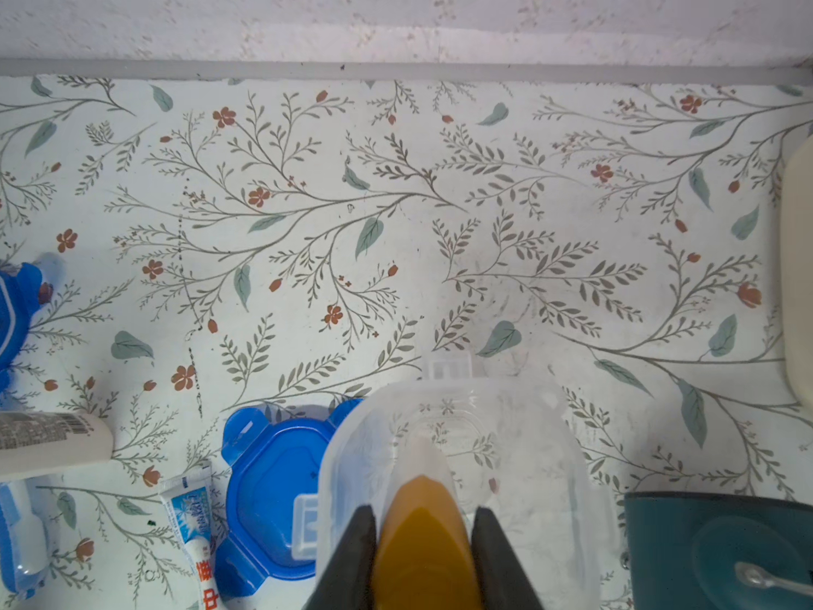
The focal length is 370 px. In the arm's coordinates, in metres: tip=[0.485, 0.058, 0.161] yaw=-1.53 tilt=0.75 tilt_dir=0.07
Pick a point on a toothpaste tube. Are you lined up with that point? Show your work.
Toothpaste tube: at (196, 528)
Where the gripper would land if lowered straight down: (426, 530)
Offset right in the image ≈ -0.139 m
Offset up in the image ≈ -0.027 m
Image right, in the arm's axes = (cos(yaw), sin(yaw)) = (cos(-1.53), sin(-1.53)) = (0.041, -0.999)
Image up, in the arm's axes = (-sin(yaw), cos(yaw)) = (0.999, 0.041)
Move = offset right * image right + offset up * image up = -0.139 * (0.041, -0.999) + (-0.027) * (0.999, 0.041) = (-0.033, 0.138) m
New position = tip + move = (0.485, 0.058) + (-0.033, 0.138) = (0.452, 0.196) m
Distance to move = sqrt((-0.033)^2 + 0.138^2) = 0.142 m
Lined up (within 0.02 m)? 0.142 >= 0.02, so no
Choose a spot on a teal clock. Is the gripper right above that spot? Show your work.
Teal clock: at (727, 557)
Where the gripper would land if lowered straight down: (426, 530)
Offset right in the image ≈ 0.116 m
Offset up in the image ≈ -0.021 m
Image right, in the arm's axes = (cos(yaw), sin(yaw)) = (cos(-1.53), sin(-1.53)) = (0.041, -0.999)
Image up, in the arm's axes = (-sin(yaw), cos(yaw)) = (0.999, 0.041)
Move = offset right * image right + offset up * image up = 0.116 * (0.041, -0.999) + (-0.021) * (0.999, 0.041) = (-0.016, -0.117) m
New position = tip + move = (0.485, 0.058) + (-0.016, -0.117) = (0.469, -0.059) m
Distance to move = sqrt((-0.016)^2 + (-0.117)^2) = 0.118 m
Lined up (within 0.02 m)? 0.118 >= 0.02, so no
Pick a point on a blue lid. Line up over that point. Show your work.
Blue lid: at (272, 501)
Where the gripper would land if lowered straight down: (426, 530)
Offset right in the image ≈ -0.102 m
Offset up in the image ≈ -0.015 m, ignoring height (the point only appears above the landing spot because of the viewpoint)
Image right, in the arm's axes = (cos(yaw), sin(yaw)) = (cos(-1.53), sin(-1.53)) = (0.041, -0.999)
Image up, in the arm's axes = (-sin(yaw), cos(yaw)) = (0.999, 0.041)
Move = offset right * image right + offset up * image up = -0.102 * (0.041, -0.999) + (-0.015) * (0.999, 0.041) = (-0.019, 0.101) m
New position = tip + move = (0.485, 0.058) + (-0.019, 0.101) = (0.466, 0.159) m
Distance to move = sqrt((-0.019)^2 + 0.101^2) = 0.103 m
Lined up to begin with (within 0.02 m)? 0.103 >= 0.02, so no
